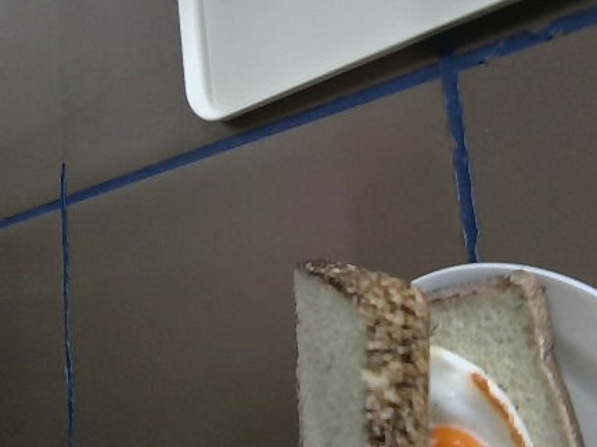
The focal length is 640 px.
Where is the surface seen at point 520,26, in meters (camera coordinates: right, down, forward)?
(0.118, -0.104, 0.336)

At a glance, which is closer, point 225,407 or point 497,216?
point 497,216

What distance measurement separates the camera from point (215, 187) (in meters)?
0.48

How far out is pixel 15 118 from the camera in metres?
0.69

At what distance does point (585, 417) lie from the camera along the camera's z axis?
11.53 inches

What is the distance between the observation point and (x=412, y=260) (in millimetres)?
368

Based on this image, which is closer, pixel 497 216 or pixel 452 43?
pixel 497 216

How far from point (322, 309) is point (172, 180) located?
0.39 m

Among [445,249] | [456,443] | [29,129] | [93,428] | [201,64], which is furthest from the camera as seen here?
[29,129]

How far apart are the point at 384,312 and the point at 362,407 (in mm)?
19

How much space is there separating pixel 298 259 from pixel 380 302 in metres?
0.29

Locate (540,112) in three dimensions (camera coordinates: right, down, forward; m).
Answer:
(0.125, -0.057, 0.325)

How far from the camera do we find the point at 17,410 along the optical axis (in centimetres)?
64.5

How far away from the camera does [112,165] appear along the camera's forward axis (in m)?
0.57

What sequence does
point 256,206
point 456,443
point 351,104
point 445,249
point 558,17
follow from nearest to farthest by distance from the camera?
point 456,443 → point 558,17 → point 445,249 → point 351,104 → point 256,206

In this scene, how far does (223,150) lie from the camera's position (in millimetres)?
477

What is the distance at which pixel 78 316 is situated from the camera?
0.59 m

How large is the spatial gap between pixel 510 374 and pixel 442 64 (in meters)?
0.18

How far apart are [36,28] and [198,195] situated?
320 millimetres

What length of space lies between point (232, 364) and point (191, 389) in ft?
0.15

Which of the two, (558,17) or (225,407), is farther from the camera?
(225,407)

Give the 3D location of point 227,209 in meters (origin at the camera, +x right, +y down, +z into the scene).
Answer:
(-0.051, -0.010, 0.470)

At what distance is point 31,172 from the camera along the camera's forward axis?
0.66 metres
